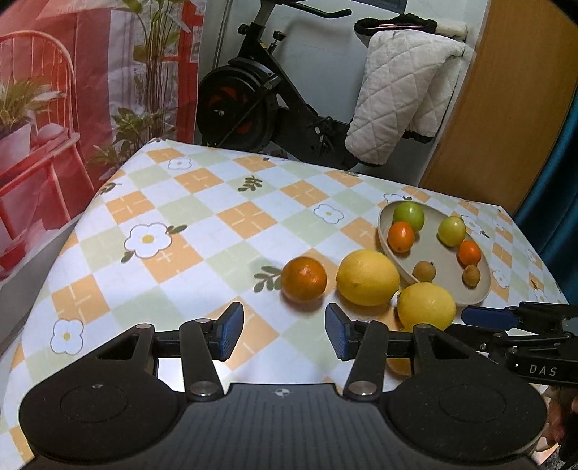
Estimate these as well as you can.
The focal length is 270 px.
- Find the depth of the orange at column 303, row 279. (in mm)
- 236mm or so.
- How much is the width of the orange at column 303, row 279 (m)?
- It's about 0.044m across.
